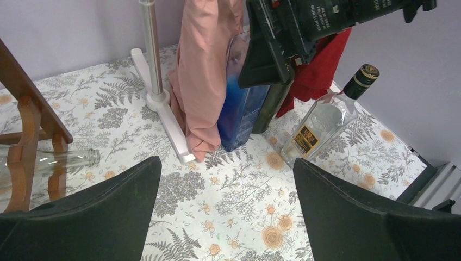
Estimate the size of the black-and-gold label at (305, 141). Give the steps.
True size ~ 4.3 cm
Opposite edges: (297, 132), (312, 148)
Apparent size = sqrt((312 - 297)**2 + (148 - 132)**2) = 22 px
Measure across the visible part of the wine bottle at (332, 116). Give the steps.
True size ~ 7.0 cm
Opposite edges: (316, 100), (345, 129)
Apparent size = sqrt((345 - 316)**2 + (129 - 100)**2) = 41 px
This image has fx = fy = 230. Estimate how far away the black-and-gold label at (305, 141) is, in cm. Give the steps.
Depth = focal length * true size / apparent size = 230 * 4.3 / 22 = 45.0 cm
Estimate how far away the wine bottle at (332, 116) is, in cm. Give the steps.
Depth = focal length * true size / apparent size = 230 * 7.0 / 41 = 39.3 cm
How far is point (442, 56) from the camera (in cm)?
57.0
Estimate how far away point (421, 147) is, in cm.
69.6
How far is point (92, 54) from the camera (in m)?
0.592
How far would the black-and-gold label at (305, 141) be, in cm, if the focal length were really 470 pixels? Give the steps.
Depth = focal length * true size / apparent size = 470 * 4.3 / 22 = 91.9 cm
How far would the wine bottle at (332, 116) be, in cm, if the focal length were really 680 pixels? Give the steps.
Depth = focal length * true size / apparent size = 680 * 7.0 / 41 = 116.1 cm
